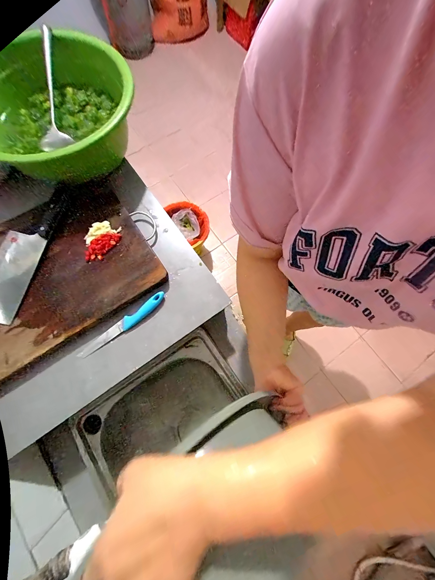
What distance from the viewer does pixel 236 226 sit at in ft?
0.968

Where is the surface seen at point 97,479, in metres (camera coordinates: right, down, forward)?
(-0.250, 0.397, 0.467)

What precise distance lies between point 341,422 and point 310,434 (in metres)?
0.028

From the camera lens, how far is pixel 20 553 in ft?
1.190

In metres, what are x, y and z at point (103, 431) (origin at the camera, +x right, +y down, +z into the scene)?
(-0.256, 0.318, 0.501)

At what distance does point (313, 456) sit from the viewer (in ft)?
0.568

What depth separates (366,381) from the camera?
42.18 inches

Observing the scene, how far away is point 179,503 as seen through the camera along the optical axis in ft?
0.558

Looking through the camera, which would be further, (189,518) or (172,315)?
(172,315)

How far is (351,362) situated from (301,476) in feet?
3.810

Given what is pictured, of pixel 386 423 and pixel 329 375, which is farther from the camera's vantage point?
pixel 329 375

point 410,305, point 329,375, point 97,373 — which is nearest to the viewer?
point 410,305

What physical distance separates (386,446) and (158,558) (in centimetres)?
18.5

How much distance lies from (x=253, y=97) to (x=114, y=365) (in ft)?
1.454

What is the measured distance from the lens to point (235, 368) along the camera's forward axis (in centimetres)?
53.9

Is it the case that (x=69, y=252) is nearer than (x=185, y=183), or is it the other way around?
(x=69, y=252)

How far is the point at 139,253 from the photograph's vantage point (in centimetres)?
45.8

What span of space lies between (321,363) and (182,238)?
1038mm

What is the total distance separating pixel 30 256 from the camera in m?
0.435

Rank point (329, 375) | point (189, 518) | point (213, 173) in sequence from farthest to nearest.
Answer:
point (213, 173) → point (329, 375) → point (189, 518)

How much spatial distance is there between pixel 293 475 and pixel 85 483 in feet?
1.683

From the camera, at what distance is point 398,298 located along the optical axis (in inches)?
8.96

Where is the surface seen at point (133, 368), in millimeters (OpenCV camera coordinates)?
(-159, 149, 423)
